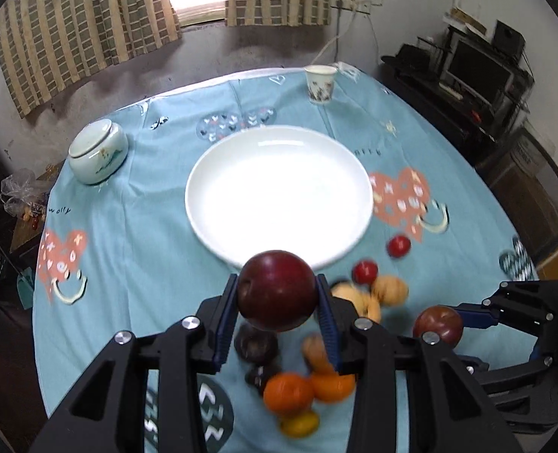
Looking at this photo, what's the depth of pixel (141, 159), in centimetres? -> 37 centimetres
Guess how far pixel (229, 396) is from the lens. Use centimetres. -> 19 centimetres
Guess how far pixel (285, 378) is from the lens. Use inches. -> 7 inches
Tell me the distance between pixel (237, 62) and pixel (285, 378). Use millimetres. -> 1174 millimetres
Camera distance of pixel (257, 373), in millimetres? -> 196 millimetres
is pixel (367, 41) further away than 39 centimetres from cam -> yes
